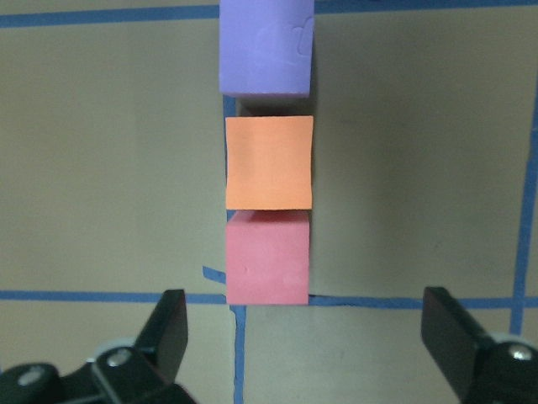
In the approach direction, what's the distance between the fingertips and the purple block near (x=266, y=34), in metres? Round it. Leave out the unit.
0.11

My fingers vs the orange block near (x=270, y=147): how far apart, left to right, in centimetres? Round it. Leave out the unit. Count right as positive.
-2

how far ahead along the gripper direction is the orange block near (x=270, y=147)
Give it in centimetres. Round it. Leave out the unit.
11

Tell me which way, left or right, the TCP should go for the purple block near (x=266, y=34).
left

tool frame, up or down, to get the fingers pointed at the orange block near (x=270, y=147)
up

